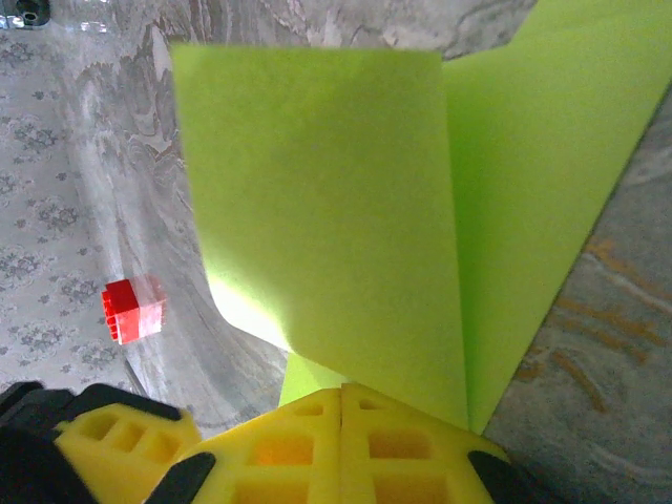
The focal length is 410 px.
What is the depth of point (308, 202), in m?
0.074
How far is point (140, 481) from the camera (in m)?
0.131
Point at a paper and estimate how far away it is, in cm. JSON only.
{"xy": [316, 149], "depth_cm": 6.8}
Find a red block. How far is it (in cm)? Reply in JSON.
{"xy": [133, 303], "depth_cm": 36.0}
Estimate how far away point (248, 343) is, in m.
0.150
